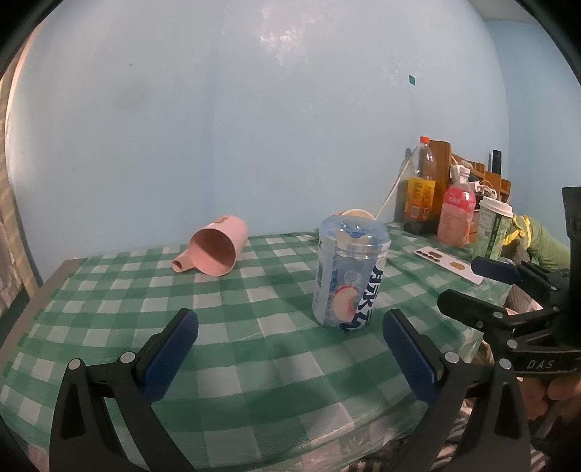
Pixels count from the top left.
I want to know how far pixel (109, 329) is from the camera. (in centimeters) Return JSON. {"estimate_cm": 18}
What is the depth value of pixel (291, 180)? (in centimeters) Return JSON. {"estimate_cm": 47}
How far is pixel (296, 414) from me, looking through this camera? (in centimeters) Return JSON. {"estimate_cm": 13}
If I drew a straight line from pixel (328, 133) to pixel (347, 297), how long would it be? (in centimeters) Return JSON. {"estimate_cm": 40}
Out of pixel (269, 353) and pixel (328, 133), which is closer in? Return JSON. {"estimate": "pixel (269, 353)"}
